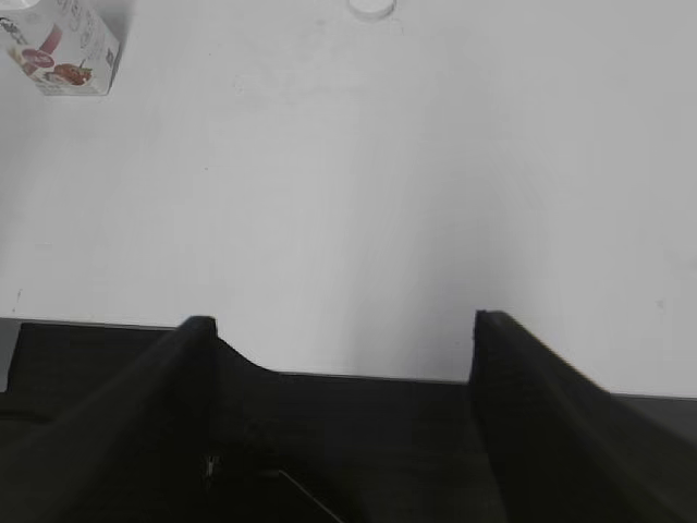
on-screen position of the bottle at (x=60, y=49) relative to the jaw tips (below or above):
above
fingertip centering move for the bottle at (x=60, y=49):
19 centimeters to the left, then 4 centimeters up
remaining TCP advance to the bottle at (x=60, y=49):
29 centimeters
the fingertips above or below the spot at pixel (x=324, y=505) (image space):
above
